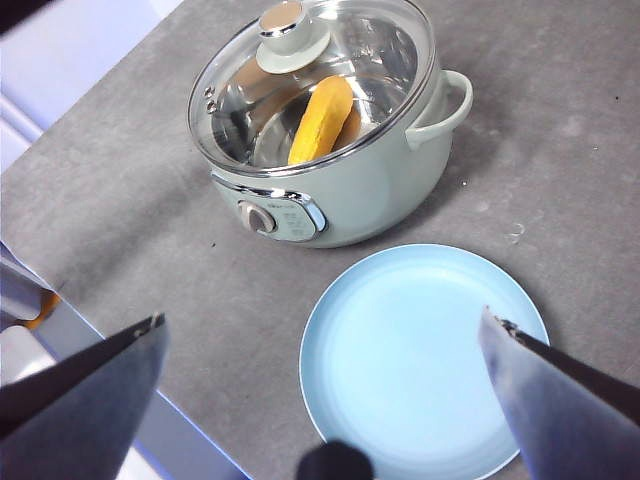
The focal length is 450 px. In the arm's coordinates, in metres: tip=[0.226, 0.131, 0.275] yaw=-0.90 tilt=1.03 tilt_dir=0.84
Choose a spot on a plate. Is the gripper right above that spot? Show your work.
Plate: pixel (396, 384)
Spot straight below the gripper: (418, 477)
Gap right in the image ≈ -0.009 m
Gap up in the image ≈ 0.067 m
Image right, in the arm's axes = (cos(yaw), sin(yaw)) = (cos(-0.90), sin(-0.90)) = (0.622, -0.783)
Image up, in the arm's axes = (-sin(yaw), cos(yaw)) = (0.783, 0.622)
Move = gap right × image right + gap up × image up = -0.009 × (0.622, -0.783) + 0.067 × (0.783, 0.622) = (0.047, 0.049) m
Target = tip + move = (0.226, 0.131) + (0.047, 0.049) = (0.273, 0.180) m
Distance to move = √(0.047² + 0.049²) = 0.068 m
Lined up (within 0.02 m)? 0.068 ≥ 0.02, so no
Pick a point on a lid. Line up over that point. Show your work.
Lid: pixel (245, 109)
Spot straight below the gripper: (418, 477)
Gap right in the image ≈ -0.135 m
Gap up in the image ≈ 0.341 m
Image right, in the arm's axes = (cos(yaw), sin(yaw)) = (cos(-0.90), sin(-0.90)) = (0.622, -0.783)
Image up, in the arm's axes = (-sin(yaw), cos(yaw)) = (0.783, 0.622)
Move = gap right × image right + gap up × image up = -0.135 × (0.622, -0.783) + 0.341 × (0.783, 0.622) = (0.183, 0.318) m
Target = tip + move = (0.226, 0.131) + (0.183, 0.318) = (0.409, 0.449) m
Distance to move = √(0.183² + 0.318²) = 0.367 m
Lined up already (within 0.02 m)? 0.367 ≥ 0.02, so no
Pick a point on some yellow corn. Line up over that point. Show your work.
Yellow corn: pixel (327, 110)
Spot straight below the gripper: (418, 477)
Gap right in the image ≈ -0.046 m
Gap up in the image ≈ 0.321 m
Image right, in the arm's axes = (cos(yaw), sin(yaw)) = (cos(-0.90), sin(-0.90)) = (0.622, -0.783)
Image up, in the arm's axes = (-sin(yaw), cos(yaw)) = (0.783, 0.622)
Move = gap right × image right + gap up × image up = -0.046 × (0.622, -0.783) + 0.321 × (0.783, 0.622) = (0.223, 0.236) m
Target = tip + move = (0.226, 0.131) + (0.223, 0.236) = (0.449, 0.367) m
Distance to move = √(0.223² + 0.236²) = 0.325 m
Lined up already (within 0.02 m)? 0.325 ≥ 0.02, so no
